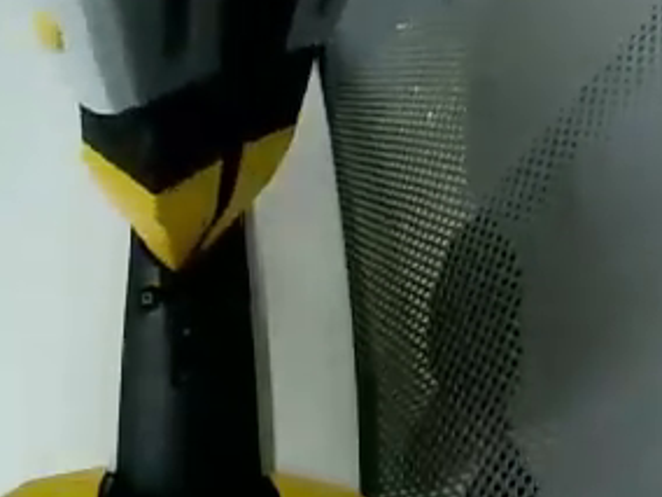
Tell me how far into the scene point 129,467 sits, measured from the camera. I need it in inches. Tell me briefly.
Roughly 4.3 inches from the viewpoint.
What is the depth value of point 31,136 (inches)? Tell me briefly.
6.8 inches.
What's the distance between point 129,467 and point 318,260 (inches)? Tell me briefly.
Estimated: 3.7 inches.
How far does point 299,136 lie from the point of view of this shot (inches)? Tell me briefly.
8.1 inches, roughly.
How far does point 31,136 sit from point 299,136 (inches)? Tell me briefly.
Close to 4.5 inches.
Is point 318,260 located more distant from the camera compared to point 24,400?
Yes.
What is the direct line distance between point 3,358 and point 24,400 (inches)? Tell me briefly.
Approximately 0.6 inches.
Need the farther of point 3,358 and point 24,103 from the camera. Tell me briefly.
The more distant is point 24,103.
